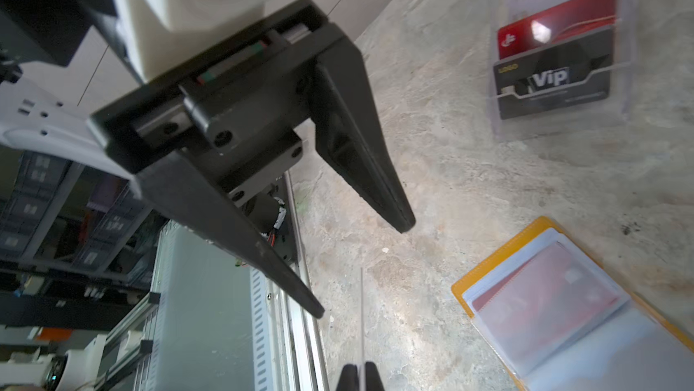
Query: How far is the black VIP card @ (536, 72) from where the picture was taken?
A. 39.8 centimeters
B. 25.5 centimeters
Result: B
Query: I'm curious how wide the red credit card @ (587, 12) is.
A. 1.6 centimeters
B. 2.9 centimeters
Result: B
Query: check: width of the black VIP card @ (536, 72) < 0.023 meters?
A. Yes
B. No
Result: B
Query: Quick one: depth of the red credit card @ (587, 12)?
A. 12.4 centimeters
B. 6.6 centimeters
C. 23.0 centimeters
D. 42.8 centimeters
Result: C
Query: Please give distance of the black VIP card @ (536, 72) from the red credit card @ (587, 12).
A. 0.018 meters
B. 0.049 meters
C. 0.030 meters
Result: B
